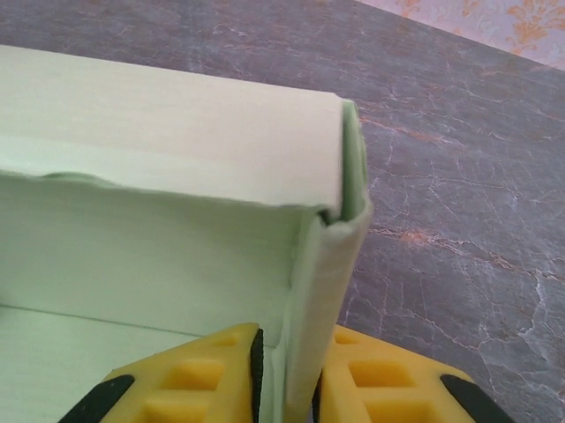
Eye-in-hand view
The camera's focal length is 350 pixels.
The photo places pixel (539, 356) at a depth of 142 mm.
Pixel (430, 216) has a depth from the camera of 193 mm.
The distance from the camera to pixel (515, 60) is 377 mm.
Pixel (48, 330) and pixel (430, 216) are 185 mm apart.
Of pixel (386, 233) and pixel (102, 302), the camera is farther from pixel (386, 233).
